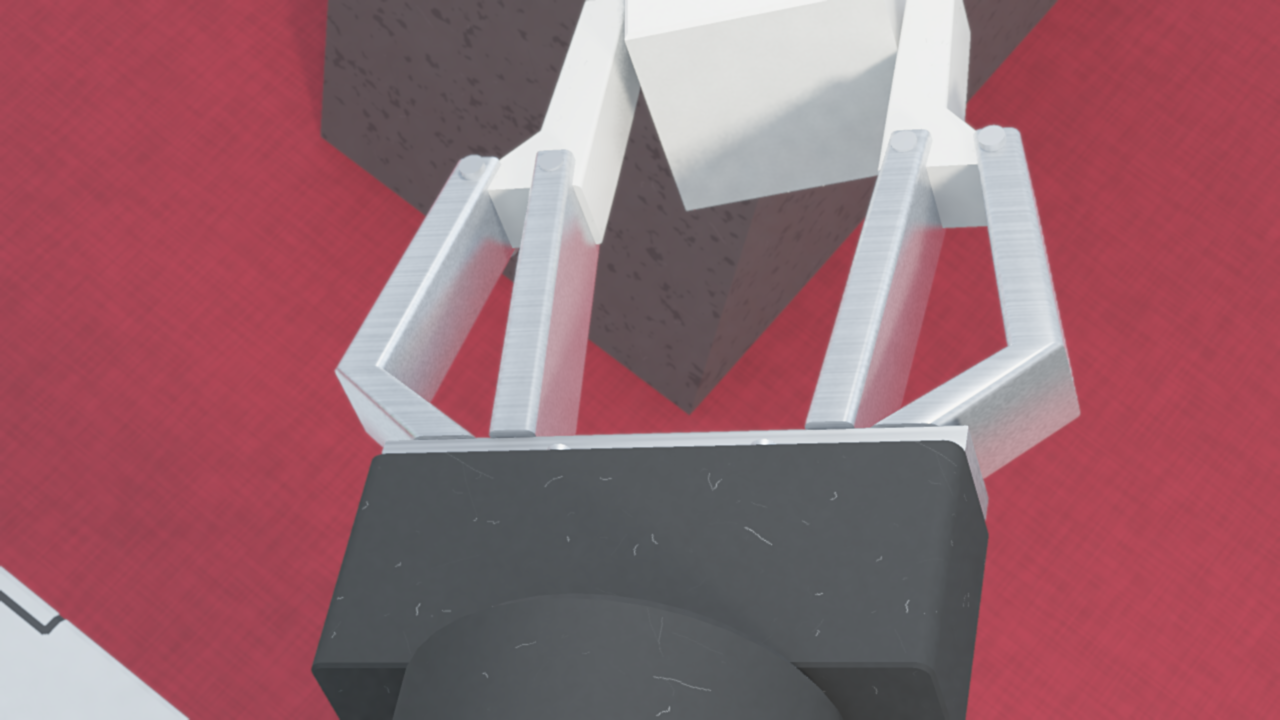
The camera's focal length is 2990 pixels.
Query: Compute the depth of the point at (x=670, y=493) in camera coordinates.
[A] 0.95 metres
[B] 0.46 metres
Result: [B]
Query: Compute the depth of the point at (x=10, y=430) in camera coordinates.
[A] 0.87 metres
[B] 1.68 metres
Result: [B]
Query: Compute the depth of the point at (x=626, y=418) in camera coordinates.
[A] 0.89 metres
[B] 0.46 metres
[C] 1.73 metres
Result: [C]
Query: Compute the depth of the point at (x=622, y=594) in camera coordinates.
[A] 0.24 metres
[B] 0.45 metres
[C] 0.13 metres
Result: [B]
Query: Compute the depth of the point at (x=1145, y=594) in camera coordinates.
[A] 1.72 metres
[B] 3.67 metres
[C] 0.38 metres
[D] 0.81 metres
Result: [A]
Query: Compute the depth of the point at (x=128, y=394) in camera coordinates.
[A] 0.89 metres
[B] 6.27 metres
[C] 3.27 metres
[D] 1.70 metres
Result: [D]
Query: Tell me the distance from the viewpoint to the point at (x=1252, y=194).
[A] 1.86 metres
[B] 0.86 metres
Result: [A]
